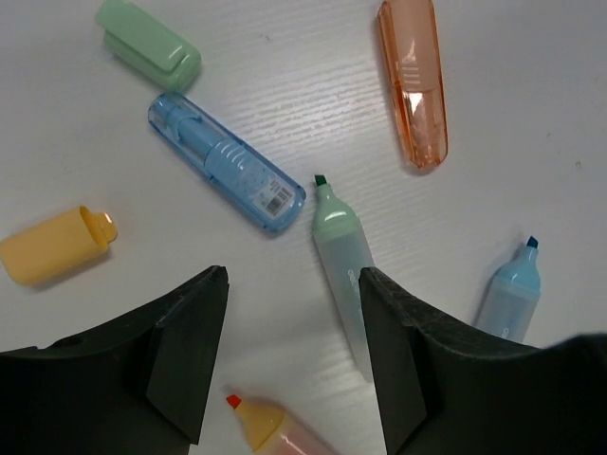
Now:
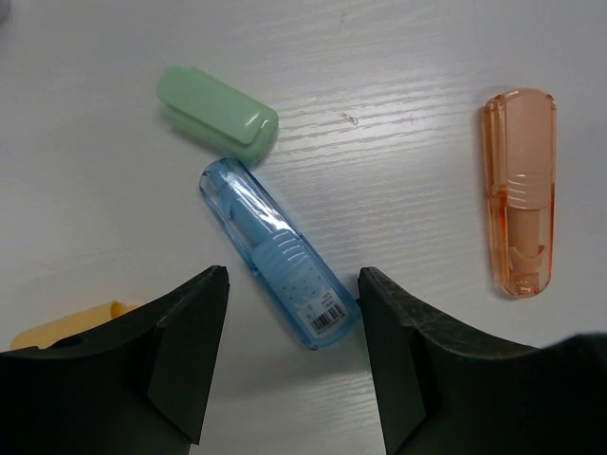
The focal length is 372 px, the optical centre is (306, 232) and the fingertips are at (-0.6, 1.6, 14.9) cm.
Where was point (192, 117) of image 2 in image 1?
[126, 48]
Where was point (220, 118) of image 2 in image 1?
[149, 49]
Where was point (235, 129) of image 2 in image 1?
[160, 59]
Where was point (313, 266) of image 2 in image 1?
[257, 162]
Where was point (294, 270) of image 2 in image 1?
[242, 167]
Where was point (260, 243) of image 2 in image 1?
[208, 153]
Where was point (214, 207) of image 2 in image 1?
[165, 135]
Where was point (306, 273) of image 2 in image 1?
[252, 168]
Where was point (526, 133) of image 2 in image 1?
[411, 29]
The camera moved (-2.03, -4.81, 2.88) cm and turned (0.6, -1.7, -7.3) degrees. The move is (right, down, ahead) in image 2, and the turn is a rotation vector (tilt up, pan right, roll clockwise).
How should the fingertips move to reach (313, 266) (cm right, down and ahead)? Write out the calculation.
In image 1: (257, 162)
Lens distortion: small
With the camera's turn undone = (257, 162) rotated by (-0.6, 1.7, 7.3) degrees = (277, 161)
Disparity in y = 161 - 266 = -105 px
Pixels from centre = 161 - 232 = -71 px
Depth = (focal length × move down - pixels from centre × move ahead) / disparity = (372 × (-4.81) - (-71) × 2.88) / (-105) = (-1789.32 - (-204.48)) / (-105) = -1584.84 / (-105) = 15.1 cm
Right of the camera = (x - centre x) × depth / focal length = (313 - 306) × 15.1 / 372 = 0.3 cm
Down from the camera = (y - centre y) × depth / focal length = (266 - 232) × 15.1 / 372 = 1.4 cm
Offset = (right, down, depth) - fingertips = (0.3, 1.4, 15.1) - (-0.6, 1.6, 14.9) = (0.9, -0.2, 0.2) cm
Between the fingers? yes
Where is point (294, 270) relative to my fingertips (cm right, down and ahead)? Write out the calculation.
In image 1: (242, 167)
Lens distortion: small
With the camera's turn undone = (242, 167) rotated by (-0.6, 1.7, 7.3) degrees = (262, 164)
Disparity in y = 164 - 270 = -106 px
Pixels from centre = 164 - 232 = -68 px
Depth = (focal length × move down - pixels from centre × move ahead) / disparity = (372 × (-4.81) - (-68) × 2.88) / (-106) = (-1789.32 - (-195.84)) / (-106) = -1593.48 / (-106) = 15.0 cm
Right of the camera = (x - centre x) × depth / focal length = (294 - 306) × 15.0 / 372 = -0.5 cm
Down from the camera = (y - centre y) × depth / focal length = (270 - 232) × 15.0 / 372 = 1.5 cm
Offset = (right, down, depth) - fingertips = (-0.5, 1.5, 15.0) - (-0.6, 1.6, 14.9) = (0.1, -0.1, 0.1) cm
Between the fingers? yes
